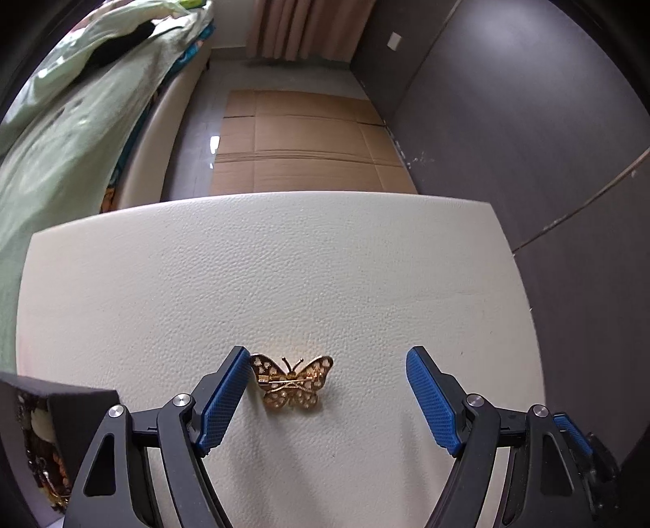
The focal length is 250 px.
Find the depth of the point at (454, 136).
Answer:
23.3 inches
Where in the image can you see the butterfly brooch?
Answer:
(291, 382)
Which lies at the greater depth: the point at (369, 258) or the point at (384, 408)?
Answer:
the point at (369, 258)
